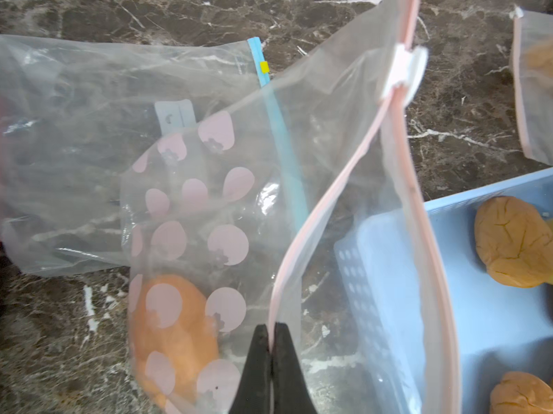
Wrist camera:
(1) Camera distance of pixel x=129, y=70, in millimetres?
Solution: 267 mm
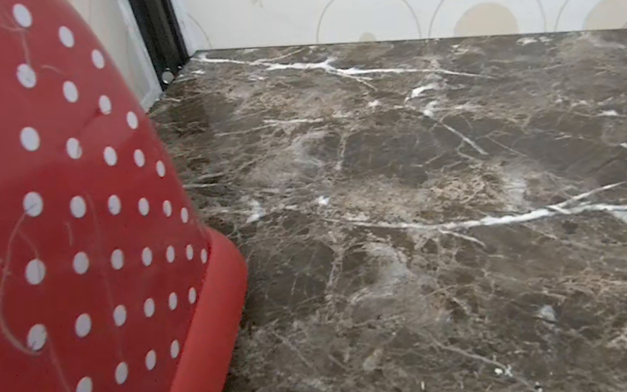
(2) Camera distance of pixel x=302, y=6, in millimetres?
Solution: 500 mm
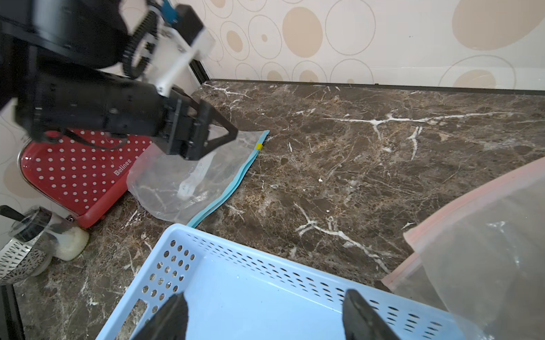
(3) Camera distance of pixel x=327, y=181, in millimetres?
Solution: 382 mm
